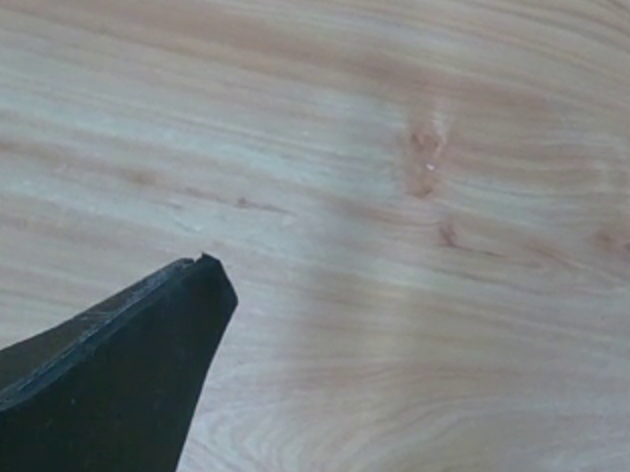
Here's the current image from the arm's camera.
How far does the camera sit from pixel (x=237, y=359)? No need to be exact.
32cm or so.
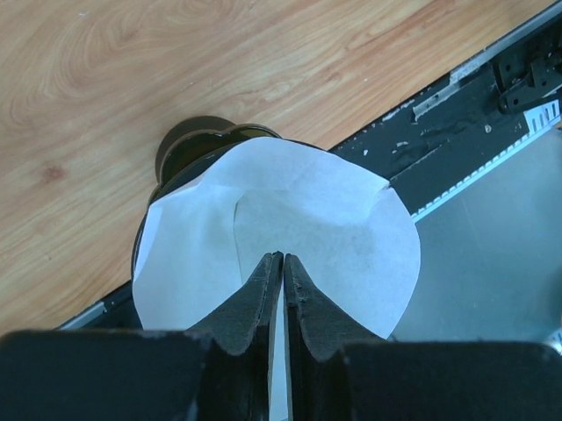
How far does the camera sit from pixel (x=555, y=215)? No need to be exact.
50cm or so.
